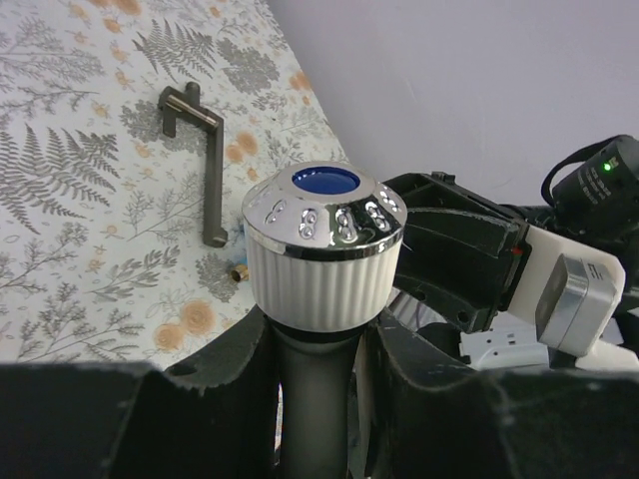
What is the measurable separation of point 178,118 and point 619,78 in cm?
67.8

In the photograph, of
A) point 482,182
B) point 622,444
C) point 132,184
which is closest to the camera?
point 622,444

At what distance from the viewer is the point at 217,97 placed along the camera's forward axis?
0.58 metres

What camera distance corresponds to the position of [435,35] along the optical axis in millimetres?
719

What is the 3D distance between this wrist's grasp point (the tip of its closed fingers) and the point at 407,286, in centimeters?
13.8

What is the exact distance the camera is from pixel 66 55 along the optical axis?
0.42 metres

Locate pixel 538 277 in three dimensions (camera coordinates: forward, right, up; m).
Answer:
(0.236, 0.130, -0.023)

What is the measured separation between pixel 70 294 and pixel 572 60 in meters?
0.78

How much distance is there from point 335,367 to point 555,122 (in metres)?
0.74

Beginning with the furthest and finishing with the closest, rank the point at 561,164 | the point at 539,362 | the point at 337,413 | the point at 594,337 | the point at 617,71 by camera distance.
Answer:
the point at 617,71
the point at 539,362
the point at 561,164
the point at 594,337
the point at 337,413

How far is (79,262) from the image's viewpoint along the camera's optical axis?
14.17 inches

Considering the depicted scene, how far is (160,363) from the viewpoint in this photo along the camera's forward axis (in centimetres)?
38.4

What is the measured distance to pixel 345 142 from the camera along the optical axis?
0.87 metres

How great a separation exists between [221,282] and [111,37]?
0.33 metres

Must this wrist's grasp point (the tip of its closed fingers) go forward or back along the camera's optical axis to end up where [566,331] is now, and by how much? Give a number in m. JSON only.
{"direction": "forward", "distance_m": 0.049}

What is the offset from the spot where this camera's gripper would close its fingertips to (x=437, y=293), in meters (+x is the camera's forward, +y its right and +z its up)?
(0.113, 0.077, -0.016)

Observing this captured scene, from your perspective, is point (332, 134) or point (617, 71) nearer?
point (617, 71)

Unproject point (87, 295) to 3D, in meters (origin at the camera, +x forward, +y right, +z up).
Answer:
(0.356, -0.219, -0.051)

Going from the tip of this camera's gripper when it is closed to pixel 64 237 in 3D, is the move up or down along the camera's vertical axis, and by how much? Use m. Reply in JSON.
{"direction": "up", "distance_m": 0.023}

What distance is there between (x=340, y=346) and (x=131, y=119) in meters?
0.46

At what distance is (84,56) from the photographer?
43.7 centimetres

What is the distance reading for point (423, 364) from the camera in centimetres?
8.1

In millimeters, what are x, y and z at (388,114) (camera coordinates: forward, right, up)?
(810, 131, 262)

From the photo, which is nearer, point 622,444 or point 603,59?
point 622,444

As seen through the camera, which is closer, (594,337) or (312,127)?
(594,337)

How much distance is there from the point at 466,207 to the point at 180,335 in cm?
31.4

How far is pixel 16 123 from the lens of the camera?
0.36 metres
